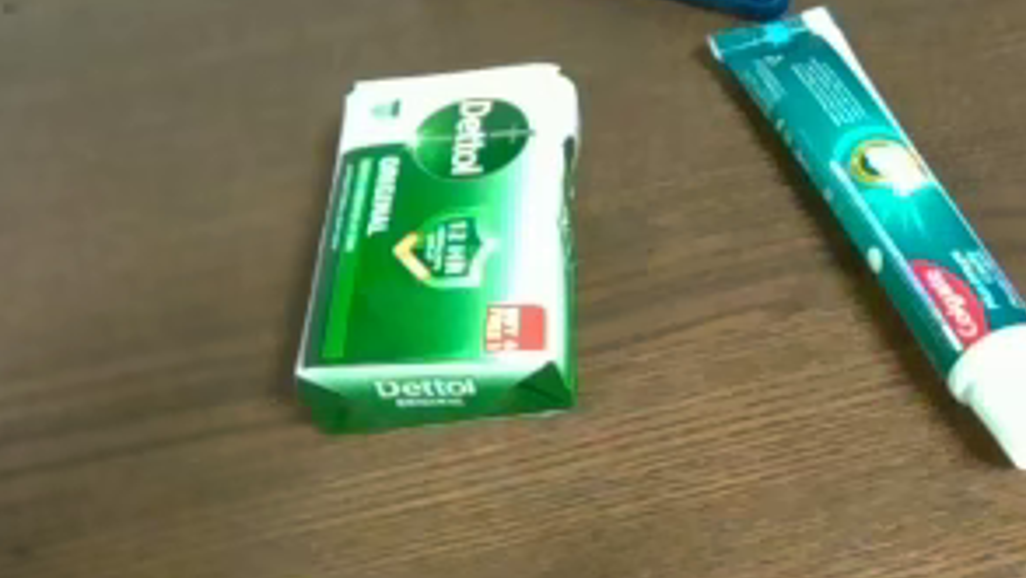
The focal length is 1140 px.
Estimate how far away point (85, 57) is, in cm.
34.3
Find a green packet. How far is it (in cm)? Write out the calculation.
Position in the image: (442, 271)
Edges: (321, 245), (570, 248)
Apparent size = √((570 - 321)² + (248 - 245)²) = 249 px
Physical size ≈ 5.6 cm
Distance = focal length × physical size / apparent size = 1140 × 5.6 / 249 = 25.6 cm
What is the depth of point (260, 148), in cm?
31.2
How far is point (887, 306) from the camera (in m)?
0.262
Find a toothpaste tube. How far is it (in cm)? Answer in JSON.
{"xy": [793, 61], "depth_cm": 29.2}
